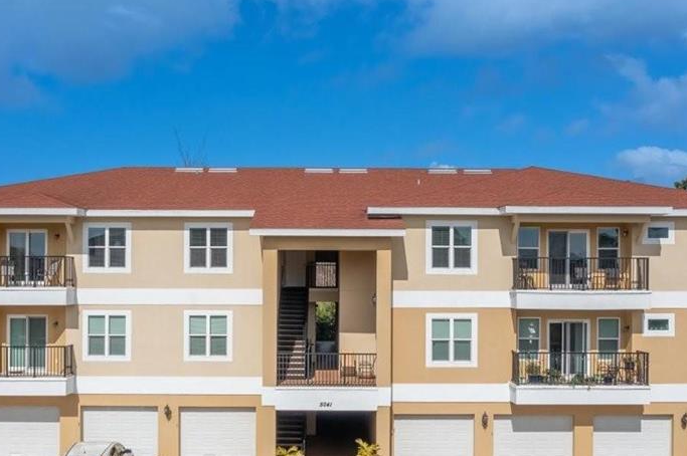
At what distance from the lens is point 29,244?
19700 millimetres

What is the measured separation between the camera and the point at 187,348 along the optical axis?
19.5 m

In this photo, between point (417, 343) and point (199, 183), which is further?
point (199, 183)

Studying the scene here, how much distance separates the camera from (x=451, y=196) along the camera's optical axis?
20257mm

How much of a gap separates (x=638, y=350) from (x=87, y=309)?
1615 cm

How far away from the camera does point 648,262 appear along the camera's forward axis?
63.0 ft

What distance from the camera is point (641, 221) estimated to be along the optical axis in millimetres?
19137

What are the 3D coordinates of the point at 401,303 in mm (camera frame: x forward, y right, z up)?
(19169, 1677, -2191)

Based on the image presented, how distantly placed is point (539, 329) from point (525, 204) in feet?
12.6

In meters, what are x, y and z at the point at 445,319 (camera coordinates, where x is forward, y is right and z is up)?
(19.24, 2.93, -2.67)

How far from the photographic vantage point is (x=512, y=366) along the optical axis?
62.5 ft

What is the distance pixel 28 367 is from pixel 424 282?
11884mm

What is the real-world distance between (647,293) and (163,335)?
13884mm

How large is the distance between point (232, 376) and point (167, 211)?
17.0ft

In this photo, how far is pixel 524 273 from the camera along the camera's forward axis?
19.3m

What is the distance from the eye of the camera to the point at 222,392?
63.3 ft

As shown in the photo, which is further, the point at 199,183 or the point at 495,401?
the point at 199,183

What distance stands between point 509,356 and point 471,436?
2585mm

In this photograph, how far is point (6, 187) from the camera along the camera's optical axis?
21.5 meters

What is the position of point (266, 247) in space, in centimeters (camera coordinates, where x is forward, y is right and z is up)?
(1823, -212, -54)
